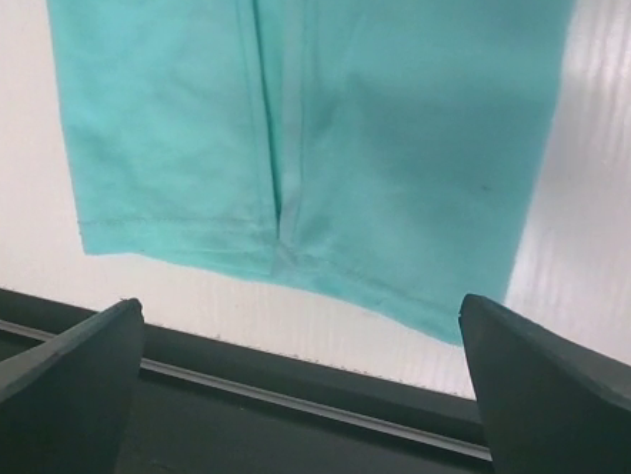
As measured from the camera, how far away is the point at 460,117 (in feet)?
0.770

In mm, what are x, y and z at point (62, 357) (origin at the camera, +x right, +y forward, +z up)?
(-46, 100, -22)

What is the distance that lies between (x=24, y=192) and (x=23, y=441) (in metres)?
0.267

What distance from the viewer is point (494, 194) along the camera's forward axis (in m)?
0.238

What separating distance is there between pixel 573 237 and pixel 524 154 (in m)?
0.040

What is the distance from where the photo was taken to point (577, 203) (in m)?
0.225

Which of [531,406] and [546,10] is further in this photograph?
[546,10]

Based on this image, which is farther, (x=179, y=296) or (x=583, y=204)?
(x=179, y=296)

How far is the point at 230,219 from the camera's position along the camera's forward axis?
28.0 cm

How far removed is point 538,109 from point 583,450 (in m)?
0.170

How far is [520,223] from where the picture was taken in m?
0.237

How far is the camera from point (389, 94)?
24.1cm

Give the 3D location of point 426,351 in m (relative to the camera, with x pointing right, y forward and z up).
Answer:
(0.054, 0.267, -0.055)

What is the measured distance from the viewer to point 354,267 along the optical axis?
0.266 meters

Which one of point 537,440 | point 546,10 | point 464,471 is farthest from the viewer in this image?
point 464,471

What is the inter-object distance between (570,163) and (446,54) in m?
0.067

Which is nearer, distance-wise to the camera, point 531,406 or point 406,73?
point 531,406

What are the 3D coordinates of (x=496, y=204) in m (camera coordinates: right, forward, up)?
(0.078, 0.239, 0.014)

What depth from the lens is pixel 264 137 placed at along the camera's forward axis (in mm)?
260

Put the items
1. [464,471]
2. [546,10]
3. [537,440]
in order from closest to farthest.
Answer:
1. [537,440]
2. [546,10]
3. [464,471]

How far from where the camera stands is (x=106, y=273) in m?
0.315

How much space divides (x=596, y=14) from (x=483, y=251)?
10.2cm

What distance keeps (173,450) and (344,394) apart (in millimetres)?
121
